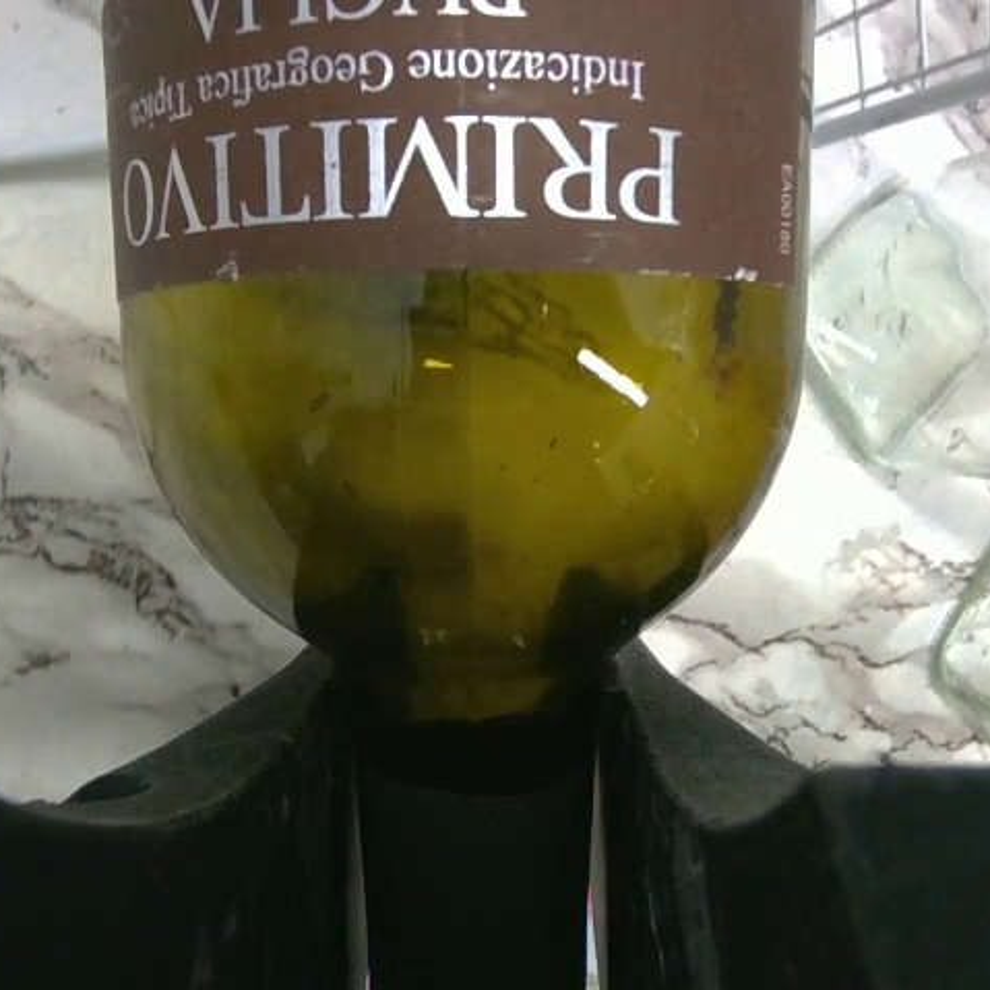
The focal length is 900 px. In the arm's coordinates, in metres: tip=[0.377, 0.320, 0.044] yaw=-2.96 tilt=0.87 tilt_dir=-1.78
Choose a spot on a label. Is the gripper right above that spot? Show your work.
Label: pixel (354, 135)
Going straight down, the gripper lands at: (441, 590)
Gap right in the image ≈ -0.038 m
Gap up in the image ≈ 0.054 m
Image right, in the arm's axes = (cos(yaw), sin(yaw)) = (cos(-2.96), sin(-2.96)) = (-0.984, -0.181)
Image up, in the arm's axes = (-sin(yaw), cos(yaw)) = (0.181, -0.984)
Move = gap right · image right + gap up · image up = -0.038 · (-0.984, -0.181) + 0.054 · (0.181, -0.984) = (0.047, -0.046) m
New position = tip + move = (0.377, 0.320) + (0.047, -0.046) = (0.424, 0.274) m
Length of the move = √(0.047² + (-0.046)²) = 0.066 m
Lined up (within 0.02 m)? 0.066 ≥ 0.02, so no
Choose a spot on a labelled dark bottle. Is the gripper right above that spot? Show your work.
Labelled dark bottle: pixel (459, 197)
Going straight down, the gripper lands at: (441, 590)
Gap right in the image ≈ -0.030 m
Gap up in the image ≈ 0.049 m
Image right, in the arm's axes = (cos(yaw), sin(yaw)) = (cos(-2.96), sin(-2.96)) = (-0.984, -0.181)
Image up, in the arm's axes = (-sin(yaw), cos(yaw)) = (0.181, -0.984)
Move = gap right · image right + gap up · image up = -0.030 · (-0.984, -0.181) + 0.049 · (0.181, -0.984) = (0.038, -0.043) m
New position = tip + move = (0.377, 0.320) + (0.038, -0.043) = (0.415, 0.277) m
Length of the move = √(0.038² + (-0.043)²) = 0.057 m
Lined up (within 0.02 m)? 0.057 ≥ 0.02, so no
